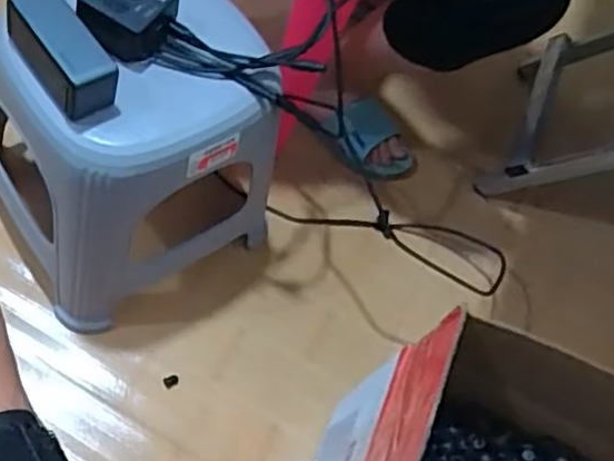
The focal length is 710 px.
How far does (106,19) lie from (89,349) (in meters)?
0.40

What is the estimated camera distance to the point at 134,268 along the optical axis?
782 mm

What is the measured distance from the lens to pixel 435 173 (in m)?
1.08

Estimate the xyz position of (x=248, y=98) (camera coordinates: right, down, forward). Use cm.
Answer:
(-5.9, -12.6, 67.3)

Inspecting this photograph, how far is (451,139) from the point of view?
3.652ft

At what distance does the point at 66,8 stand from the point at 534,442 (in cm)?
58.2

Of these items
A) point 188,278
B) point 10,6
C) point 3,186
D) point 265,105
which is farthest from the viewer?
point 188,278

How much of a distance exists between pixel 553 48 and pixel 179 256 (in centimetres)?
68.7

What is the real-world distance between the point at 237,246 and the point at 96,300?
0.676ft

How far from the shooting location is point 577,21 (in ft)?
4.58

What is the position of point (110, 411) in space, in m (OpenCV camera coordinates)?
(-0.229, 0.209, 0.801)

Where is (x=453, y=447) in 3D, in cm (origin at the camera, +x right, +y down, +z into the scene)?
(12.3, 19.7, 72.2)

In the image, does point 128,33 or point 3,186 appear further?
point 3,186

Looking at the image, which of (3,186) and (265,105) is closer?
(265,105)

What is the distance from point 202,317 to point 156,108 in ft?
1.04

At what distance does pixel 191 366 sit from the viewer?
84.1 centimetres

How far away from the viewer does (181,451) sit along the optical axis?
801mm

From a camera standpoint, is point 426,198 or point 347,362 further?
point 426,198

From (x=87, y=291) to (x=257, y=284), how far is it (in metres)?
0.22

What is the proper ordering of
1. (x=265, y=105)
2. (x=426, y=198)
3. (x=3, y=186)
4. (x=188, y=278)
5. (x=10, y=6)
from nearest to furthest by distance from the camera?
1. (x=10, y=6)
2. (x=265, y=105)
3. (x=3, y=186)
4. (x=188, y=278)
5. (x=426, y=198)

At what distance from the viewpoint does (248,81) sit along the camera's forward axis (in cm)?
69.5

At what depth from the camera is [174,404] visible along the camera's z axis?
81.9cm

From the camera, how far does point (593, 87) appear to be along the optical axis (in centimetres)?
128.6
